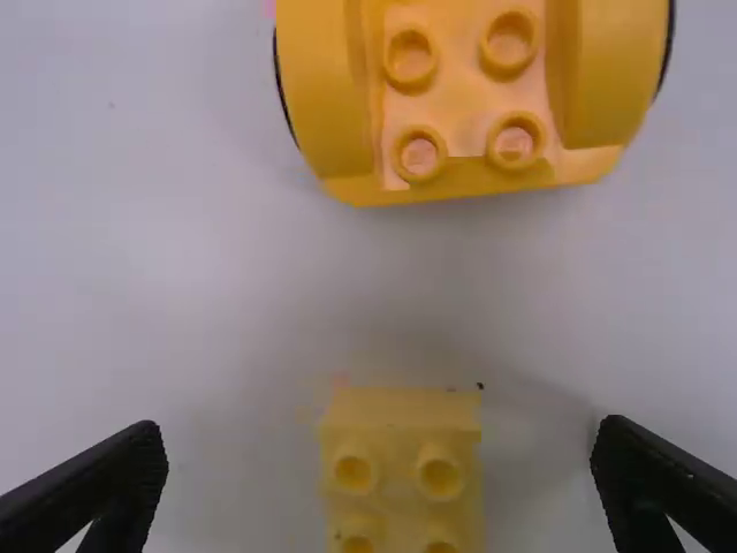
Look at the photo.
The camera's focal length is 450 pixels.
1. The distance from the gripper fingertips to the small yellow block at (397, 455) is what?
1.0 cm
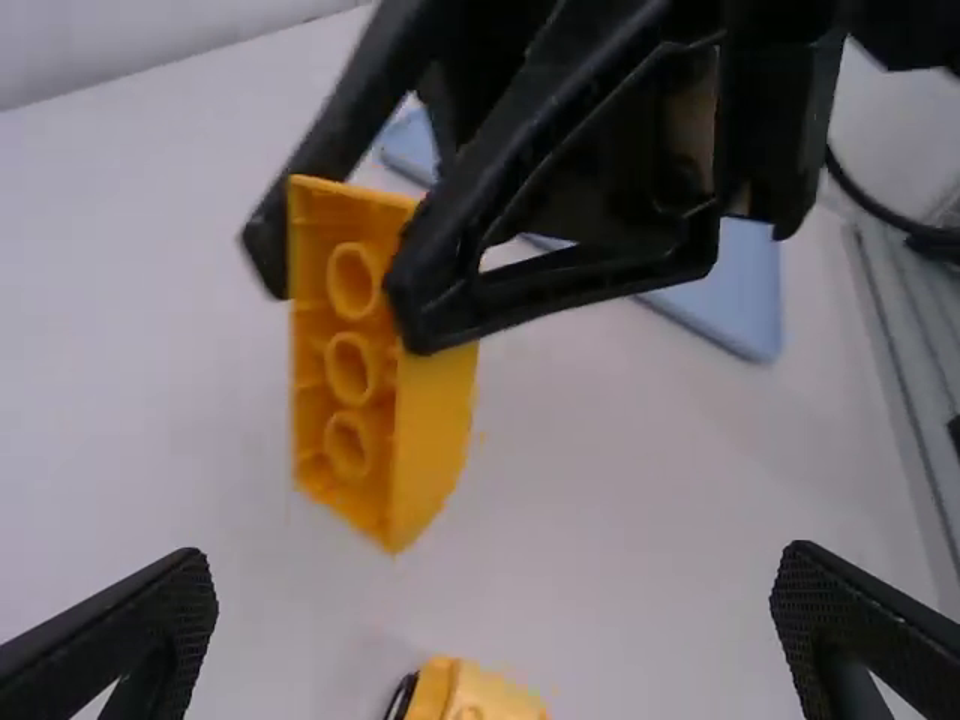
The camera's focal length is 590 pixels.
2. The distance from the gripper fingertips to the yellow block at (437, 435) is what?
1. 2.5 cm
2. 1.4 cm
1
